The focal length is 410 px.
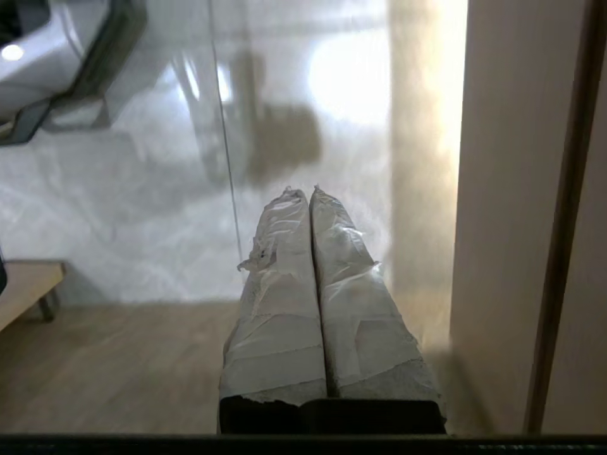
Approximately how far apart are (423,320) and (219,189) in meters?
0.508

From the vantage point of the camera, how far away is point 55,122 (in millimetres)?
852

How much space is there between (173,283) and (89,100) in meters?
0.453

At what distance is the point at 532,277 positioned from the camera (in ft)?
1.519

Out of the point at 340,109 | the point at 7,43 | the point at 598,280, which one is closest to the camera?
the point at 598,280

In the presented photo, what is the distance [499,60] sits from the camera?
501 mm

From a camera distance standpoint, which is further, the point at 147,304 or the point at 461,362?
the point at 147,304

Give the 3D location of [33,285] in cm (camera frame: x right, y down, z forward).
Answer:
(-63.1, 13.5, 90.1)

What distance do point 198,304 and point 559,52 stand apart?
0.836 m

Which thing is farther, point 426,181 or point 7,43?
point 426,181

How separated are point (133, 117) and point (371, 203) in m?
0.543

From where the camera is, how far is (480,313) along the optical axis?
2.041ft

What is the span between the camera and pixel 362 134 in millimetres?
848

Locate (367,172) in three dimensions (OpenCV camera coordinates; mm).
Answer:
(132, -117, 876)

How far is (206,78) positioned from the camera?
0.813 meters

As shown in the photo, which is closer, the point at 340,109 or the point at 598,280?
the point at 598,280

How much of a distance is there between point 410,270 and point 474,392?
34.1 cm

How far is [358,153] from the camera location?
0.862 meters

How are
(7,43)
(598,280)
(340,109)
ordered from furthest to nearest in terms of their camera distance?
(340,109), (7,43), (598,280)

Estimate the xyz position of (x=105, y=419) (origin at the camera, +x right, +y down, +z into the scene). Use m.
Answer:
(-0.331, 0.322, 0.654)

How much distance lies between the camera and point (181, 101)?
2.721ft

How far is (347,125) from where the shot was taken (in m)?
0.842

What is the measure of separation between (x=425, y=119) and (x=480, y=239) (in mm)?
333
